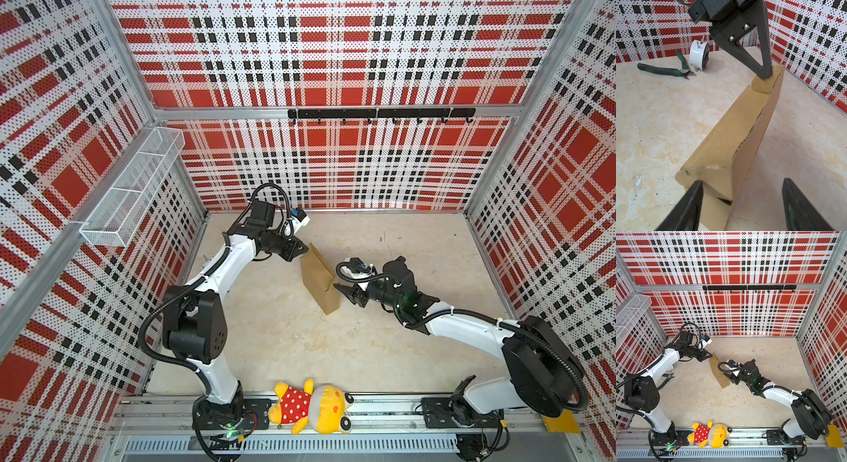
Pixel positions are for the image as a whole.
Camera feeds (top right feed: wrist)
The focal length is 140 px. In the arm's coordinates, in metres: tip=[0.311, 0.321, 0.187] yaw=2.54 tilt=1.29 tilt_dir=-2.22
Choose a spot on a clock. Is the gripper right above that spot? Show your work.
Clock: at (699, 54)
Going straight down, the gripper lands at: (737, 195)
Error right in the image: about -0.114 m
Error up in the image: about 0.402 m
Image right, in the arm's axes = (cos(yaw), sin(yaw)) = (cos(2.54), sin(2.54)) = (-0.824, 0.566)
Image up, in the arm's axes = (-sin(yaw), cos(yaw)) = (-0.566, -0.824)
Move = error right * image right + error up * image up = -0.114 * (-0.824, 0.566) + 0.402 * (-0.566, -0.824) = (-0.134, -0.396) m
Goal = tip + move = (0.311, 0.321) + (-0.134, -0.396) = (0.177, -0.075) m
Length of the move = sqrt((-0.134)^2 + (-0.396)^2) = 0.418 m
Lined up (within 0.02 m)? 0.418 >= 0.02, so no
